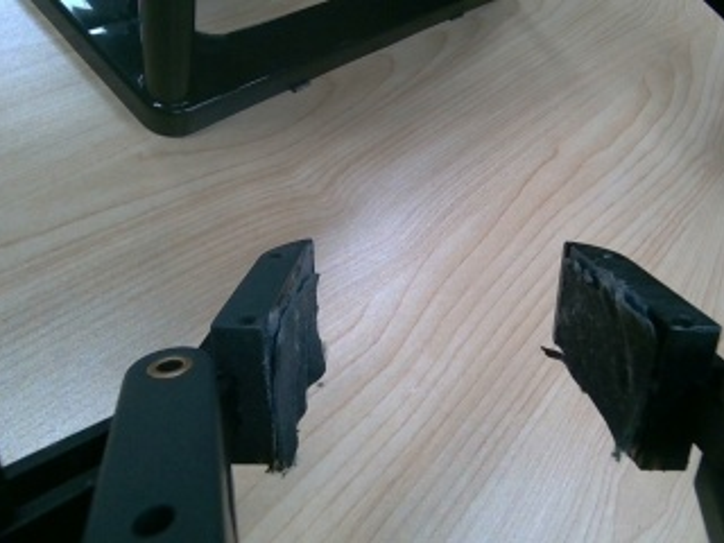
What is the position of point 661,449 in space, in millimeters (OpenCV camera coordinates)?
(47, 28, 73)

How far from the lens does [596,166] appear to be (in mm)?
275

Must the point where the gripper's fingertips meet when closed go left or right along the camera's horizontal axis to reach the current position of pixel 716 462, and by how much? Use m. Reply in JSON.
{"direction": "right", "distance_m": 0.033}

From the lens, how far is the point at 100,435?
0.067 metres

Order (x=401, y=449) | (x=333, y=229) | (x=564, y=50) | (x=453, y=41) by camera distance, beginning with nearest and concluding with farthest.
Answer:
(x=401, y=449)
(x=333, y=229)
(x=453, y=41)
(x=564, y=50)

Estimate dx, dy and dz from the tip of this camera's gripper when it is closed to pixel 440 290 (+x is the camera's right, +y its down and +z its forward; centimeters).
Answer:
(1.6, 0.6, 9.1)

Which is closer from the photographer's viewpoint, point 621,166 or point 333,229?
point 333,229

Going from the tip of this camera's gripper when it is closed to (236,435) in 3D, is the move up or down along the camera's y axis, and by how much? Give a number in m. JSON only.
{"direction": "down", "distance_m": 0.023}

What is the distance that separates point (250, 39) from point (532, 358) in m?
0.182

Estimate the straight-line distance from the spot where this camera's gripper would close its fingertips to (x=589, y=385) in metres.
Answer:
0.039

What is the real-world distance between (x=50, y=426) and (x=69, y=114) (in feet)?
0.365

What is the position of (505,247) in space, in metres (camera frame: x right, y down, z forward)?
(0.067, -0.011, 0.224)

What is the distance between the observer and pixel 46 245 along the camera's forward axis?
16.1cm

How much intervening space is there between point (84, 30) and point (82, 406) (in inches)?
5.45

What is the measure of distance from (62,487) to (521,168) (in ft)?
0.783

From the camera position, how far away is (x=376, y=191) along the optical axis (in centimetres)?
21.4

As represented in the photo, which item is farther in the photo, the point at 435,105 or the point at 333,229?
the point at 435,105

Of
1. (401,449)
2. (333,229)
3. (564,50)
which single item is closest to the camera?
(401,449)

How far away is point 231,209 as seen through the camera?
18.8 cm

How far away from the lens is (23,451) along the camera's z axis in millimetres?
136

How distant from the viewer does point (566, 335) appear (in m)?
0.098

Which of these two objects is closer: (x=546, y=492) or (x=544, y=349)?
(x=546, y=492)

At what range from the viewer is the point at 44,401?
0.466 feet

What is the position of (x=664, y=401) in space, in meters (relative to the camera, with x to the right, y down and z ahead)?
(0.045, 0.019, 0.071)

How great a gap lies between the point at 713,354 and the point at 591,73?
307mm

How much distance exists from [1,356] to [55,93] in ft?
0.325

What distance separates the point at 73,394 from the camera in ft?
0.475
